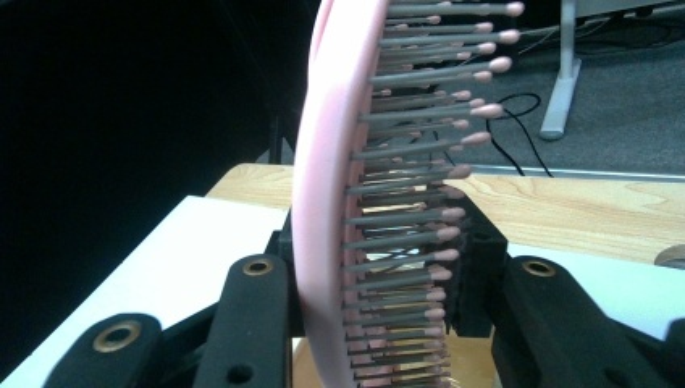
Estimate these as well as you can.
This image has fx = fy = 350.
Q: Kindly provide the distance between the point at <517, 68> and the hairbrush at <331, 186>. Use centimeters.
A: 179 centimetres.
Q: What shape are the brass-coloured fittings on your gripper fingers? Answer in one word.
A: Round
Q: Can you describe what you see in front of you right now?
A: A pink hairbrush with grey bristles is upright between my two black gripper fingers. Behind it are a light wooden surface and some white, sheet-like areas. Further back there is a grey floor with a dark cable and a pale metal leg, and the left side is very dark.
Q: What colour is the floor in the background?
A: Grey
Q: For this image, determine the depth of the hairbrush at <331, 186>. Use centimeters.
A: 7 centimetres.
